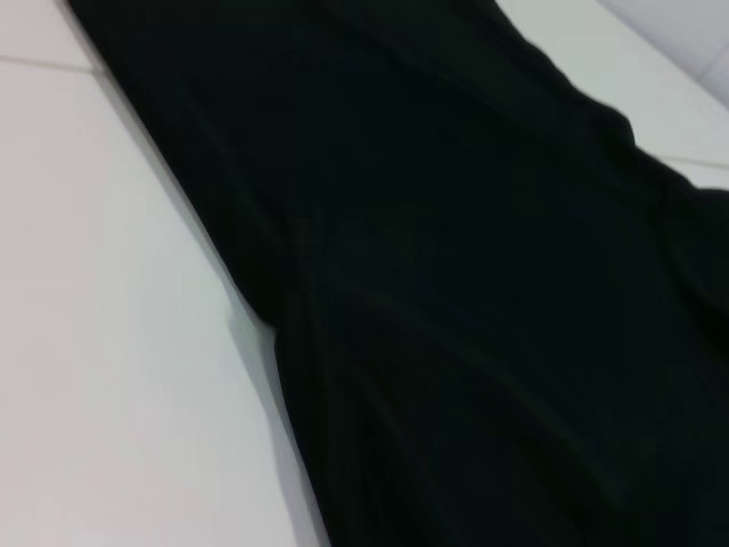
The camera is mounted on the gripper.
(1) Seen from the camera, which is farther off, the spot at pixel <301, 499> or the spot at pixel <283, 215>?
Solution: The spot at pixel <283, 215>
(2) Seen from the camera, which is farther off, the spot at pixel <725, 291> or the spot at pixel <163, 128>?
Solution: The spot at pixel <725, 291>
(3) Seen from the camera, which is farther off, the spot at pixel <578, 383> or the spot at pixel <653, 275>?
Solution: The spot at pixel <653, 275>
